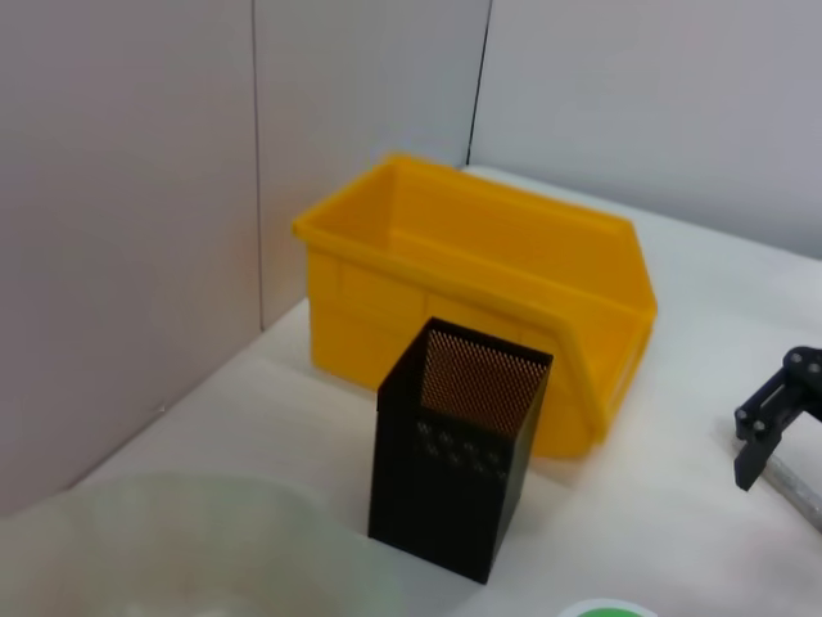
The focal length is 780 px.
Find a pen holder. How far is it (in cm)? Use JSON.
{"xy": [457, 469], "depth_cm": 38.7}
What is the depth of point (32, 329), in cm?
38.9
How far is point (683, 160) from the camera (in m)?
0.812
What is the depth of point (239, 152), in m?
0.494
